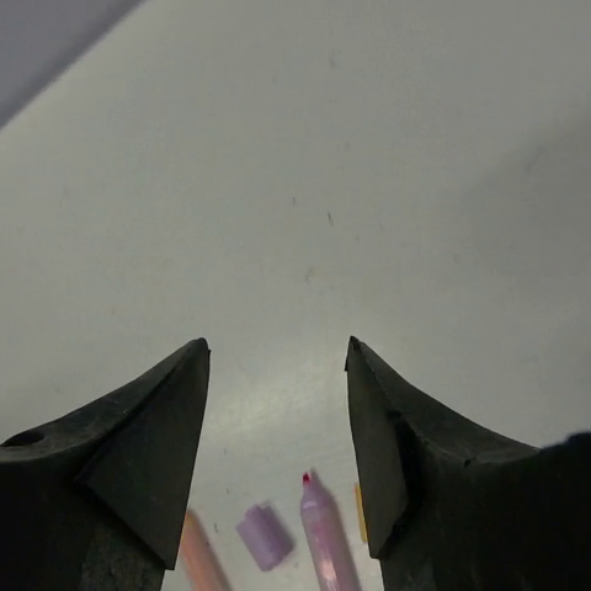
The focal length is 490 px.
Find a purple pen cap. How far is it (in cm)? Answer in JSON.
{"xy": [262, 532], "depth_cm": 37.2}
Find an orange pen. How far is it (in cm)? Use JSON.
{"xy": [205, 573], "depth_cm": 39.2}
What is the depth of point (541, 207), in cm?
32.9
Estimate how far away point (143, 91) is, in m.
0.513
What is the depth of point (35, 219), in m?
0.563
